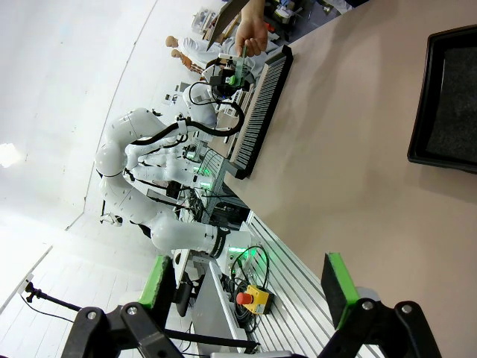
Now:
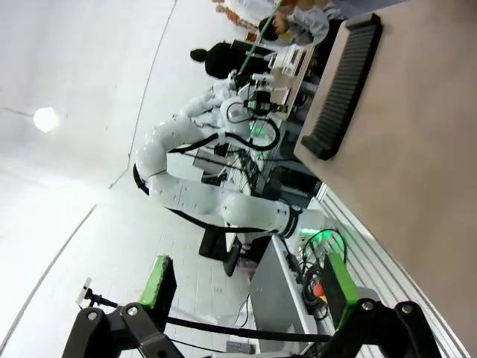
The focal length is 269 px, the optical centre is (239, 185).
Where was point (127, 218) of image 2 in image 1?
[82, 260]
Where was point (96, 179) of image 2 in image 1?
[53, 220]
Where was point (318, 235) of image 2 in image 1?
[245, 253]
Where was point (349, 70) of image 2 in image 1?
[264, 99]
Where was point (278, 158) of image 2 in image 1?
[221, 194]
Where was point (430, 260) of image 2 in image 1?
[315, 242]
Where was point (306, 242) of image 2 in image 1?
[234, 260]
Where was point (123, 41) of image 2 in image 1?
[83, 83]
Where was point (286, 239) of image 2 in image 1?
[217, 260]
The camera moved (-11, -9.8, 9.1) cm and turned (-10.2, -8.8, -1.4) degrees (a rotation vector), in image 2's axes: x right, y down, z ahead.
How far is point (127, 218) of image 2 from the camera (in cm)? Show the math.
Same point in image 1: (82, 260)
Lens distortion: too large to triangulate
Depth by eye ≈ 385.3 cm
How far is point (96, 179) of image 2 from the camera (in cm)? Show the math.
Same point in image 1: (53, 220)
Lens distortion: too large to triangulate
Depth by eye ≈ 448.9 cm
